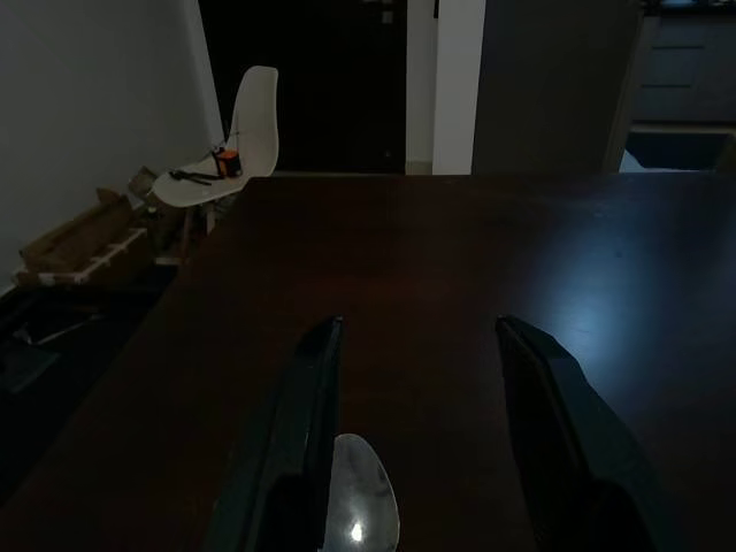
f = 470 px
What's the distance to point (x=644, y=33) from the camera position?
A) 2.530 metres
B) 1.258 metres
B
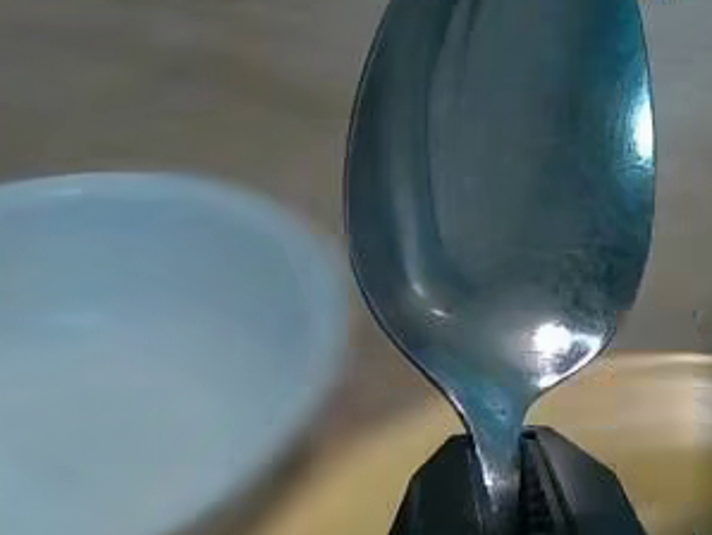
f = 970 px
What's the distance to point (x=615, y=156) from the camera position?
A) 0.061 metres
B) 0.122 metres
B
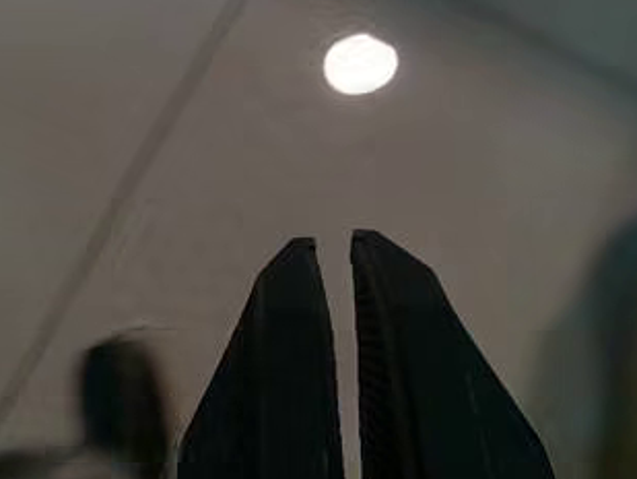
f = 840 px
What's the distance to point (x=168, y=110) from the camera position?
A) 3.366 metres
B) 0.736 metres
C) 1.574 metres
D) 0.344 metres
B
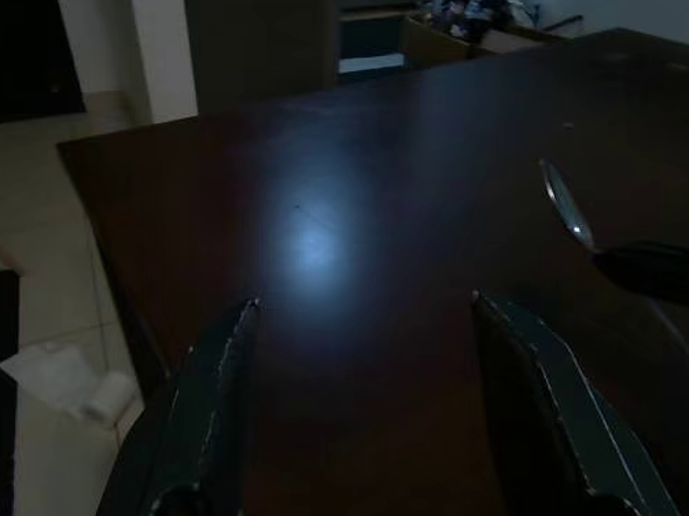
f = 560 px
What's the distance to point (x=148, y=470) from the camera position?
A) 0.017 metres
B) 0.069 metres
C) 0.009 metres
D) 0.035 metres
B
